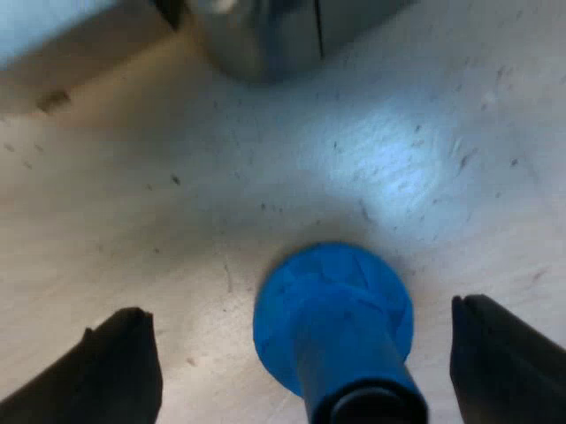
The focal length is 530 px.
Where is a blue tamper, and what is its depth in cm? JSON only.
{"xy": [332, 315], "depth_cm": 13.8}
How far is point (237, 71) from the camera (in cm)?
14.0
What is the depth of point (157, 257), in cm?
16.9
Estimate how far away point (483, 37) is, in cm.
16.0
